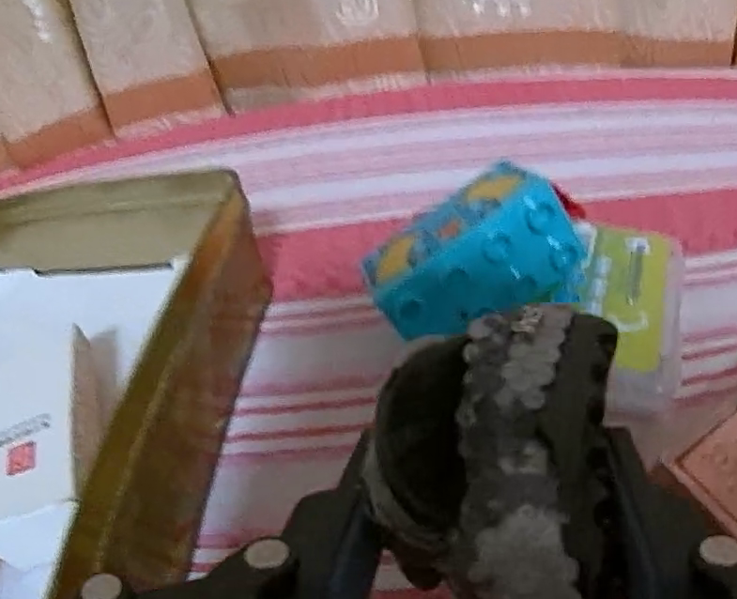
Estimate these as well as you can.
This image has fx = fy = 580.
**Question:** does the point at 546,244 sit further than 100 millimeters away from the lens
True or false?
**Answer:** true

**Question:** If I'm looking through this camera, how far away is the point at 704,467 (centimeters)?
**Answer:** 12.6 centimeters or so.

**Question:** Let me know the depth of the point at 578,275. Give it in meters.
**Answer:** The camera is 0.178 meters from the point at 578,275.

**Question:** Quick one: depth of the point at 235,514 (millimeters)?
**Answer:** Approximately 161 millimeters.

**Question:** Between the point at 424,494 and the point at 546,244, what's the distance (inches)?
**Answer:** Around 4.0 inches.

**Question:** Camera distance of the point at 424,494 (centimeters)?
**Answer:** I'd say 9.1 centimeters.

